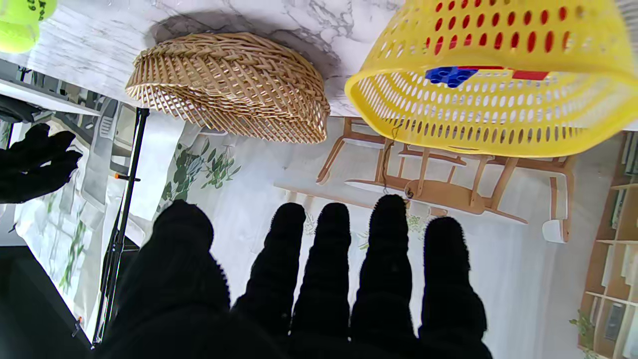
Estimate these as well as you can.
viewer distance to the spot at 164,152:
120cm
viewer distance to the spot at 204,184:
99cm
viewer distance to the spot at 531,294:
57cm
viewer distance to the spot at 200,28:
30cm
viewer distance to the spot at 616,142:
56cm
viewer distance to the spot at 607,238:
56cm
